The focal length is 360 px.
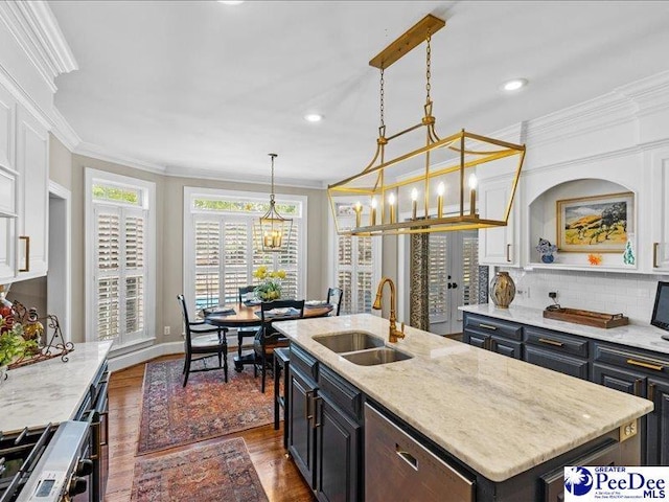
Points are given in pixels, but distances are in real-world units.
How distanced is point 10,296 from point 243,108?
9.01 ft

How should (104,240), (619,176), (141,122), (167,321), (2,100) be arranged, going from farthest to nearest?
(167,321), (104,240), (141,122), (619,176), (2,100)

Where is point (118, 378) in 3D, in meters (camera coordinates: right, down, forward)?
(-2.61, 1.54, 4.40)

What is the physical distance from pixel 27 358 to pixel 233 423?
67.0 inches

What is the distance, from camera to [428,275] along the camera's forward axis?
599 cm

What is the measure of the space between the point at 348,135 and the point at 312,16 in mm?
1983

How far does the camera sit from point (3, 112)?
5.71 feet

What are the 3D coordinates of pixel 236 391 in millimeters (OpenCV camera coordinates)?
(-1071, 1541, 3990)

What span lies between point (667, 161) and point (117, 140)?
495 cm

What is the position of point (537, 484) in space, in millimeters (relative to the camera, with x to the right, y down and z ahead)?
(629, 723, 1127)

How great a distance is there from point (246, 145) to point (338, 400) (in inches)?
125

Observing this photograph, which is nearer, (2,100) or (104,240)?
(2,100)

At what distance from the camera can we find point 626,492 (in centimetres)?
131

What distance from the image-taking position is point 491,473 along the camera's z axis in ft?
3.28

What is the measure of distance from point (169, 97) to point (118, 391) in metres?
3.16

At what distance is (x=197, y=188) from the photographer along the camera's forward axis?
5434mm

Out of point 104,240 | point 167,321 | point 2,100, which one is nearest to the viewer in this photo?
point 2,100

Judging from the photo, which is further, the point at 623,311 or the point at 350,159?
the point at 350,159

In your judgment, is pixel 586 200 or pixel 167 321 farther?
pixel 167 321

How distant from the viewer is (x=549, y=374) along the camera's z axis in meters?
1.77

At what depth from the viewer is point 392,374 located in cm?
176

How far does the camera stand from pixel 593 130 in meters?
3.01

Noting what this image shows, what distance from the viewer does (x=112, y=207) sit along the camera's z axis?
15.0 ft
